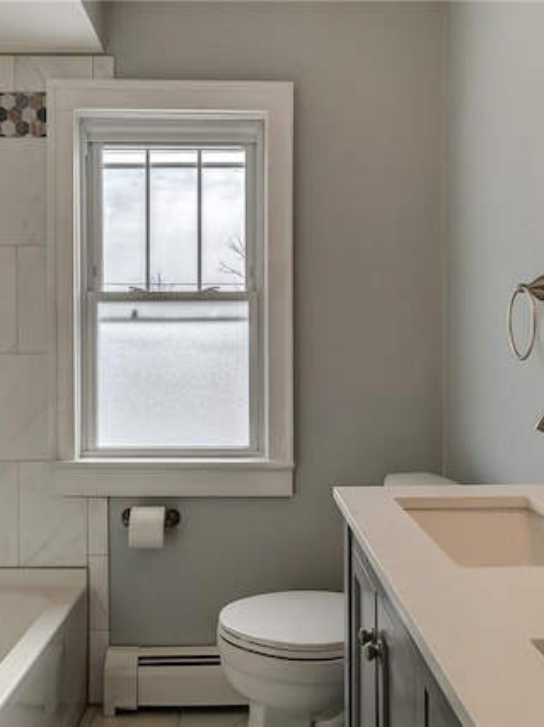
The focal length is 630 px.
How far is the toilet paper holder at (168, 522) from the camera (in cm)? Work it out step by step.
Edge pixels: (120, 516), (181, 517)
Physical size ≈ 21.3 cm
Size in the image = sqrt((181 - 120)^2 + (517 - 516)^2) = 61 px
Depth = focal length * physical size / size in the image = 630 * 21.3 / 61 = 220.0 cm
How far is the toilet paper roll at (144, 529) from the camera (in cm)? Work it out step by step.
Edge pixels: (146, 505), (146, 548)
Physical size ≈ 14.4 cm
Size in the image = 548 - 505 = 43 px
Depth = focal length * physical size / size in the image = 630 * 14.4 / 43 = 211.0 cm
